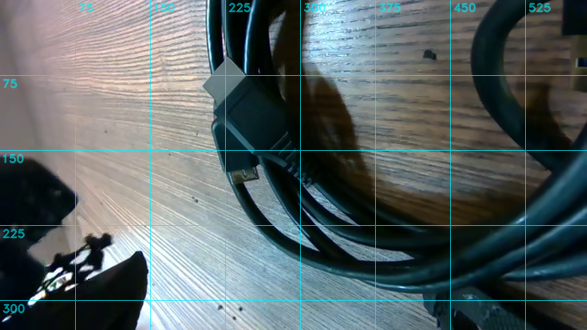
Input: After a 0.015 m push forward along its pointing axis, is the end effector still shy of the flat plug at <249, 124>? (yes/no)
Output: yes
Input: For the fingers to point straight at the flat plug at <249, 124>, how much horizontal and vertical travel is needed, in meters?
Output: left: 0.014 m, up: 0.041 m
